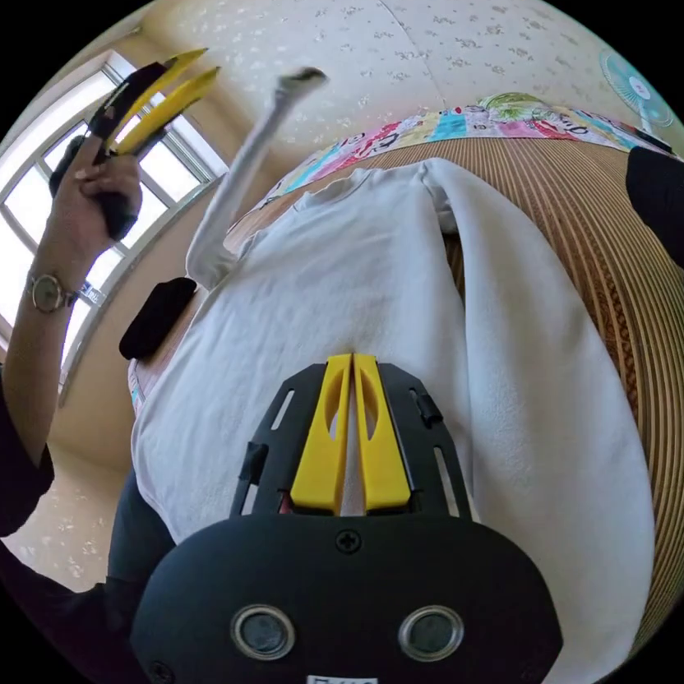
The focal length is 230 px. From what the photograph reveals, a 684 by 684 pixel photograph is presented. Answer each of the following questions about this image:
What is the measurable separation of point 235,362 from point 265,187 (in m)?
1.690

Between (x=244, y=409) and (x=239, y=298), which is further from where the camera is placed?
(x=239, y=298)

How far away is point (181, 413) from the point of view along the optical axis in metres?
0.236

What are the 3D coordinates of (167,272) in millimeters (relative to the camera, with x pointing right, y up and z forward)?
(-975, 408, 1053)

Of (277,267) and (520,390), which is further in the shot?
(277,267)

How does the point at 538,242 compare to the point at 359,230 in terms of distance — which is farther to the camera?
the point at 359,230

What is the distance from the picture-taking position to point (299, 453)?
6.8 cm

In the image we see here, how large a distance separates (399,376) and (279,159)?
6.150 ft

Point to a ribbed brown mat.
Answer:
(611, 233)

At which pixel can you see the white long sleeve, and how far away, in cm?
[348,290], 20.4 cm

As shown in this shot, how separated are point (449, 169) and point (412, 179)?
2.50 inches

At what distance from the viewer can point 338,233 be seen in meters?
0.278

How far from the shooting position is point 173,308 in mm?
550

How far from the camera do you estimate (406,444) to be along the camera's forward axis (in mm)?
70

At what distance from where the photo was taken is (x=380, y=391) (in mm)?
94

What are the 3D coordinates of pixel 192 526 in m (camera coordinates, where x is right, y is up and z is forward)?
(-0.135, -0.159, 0.137)

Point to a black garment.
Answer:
(681,208)

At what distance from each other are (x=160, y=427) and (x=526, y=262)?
424 mm

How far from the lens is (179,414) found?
0.774 ft

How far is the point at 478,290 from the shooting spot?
0.124 m
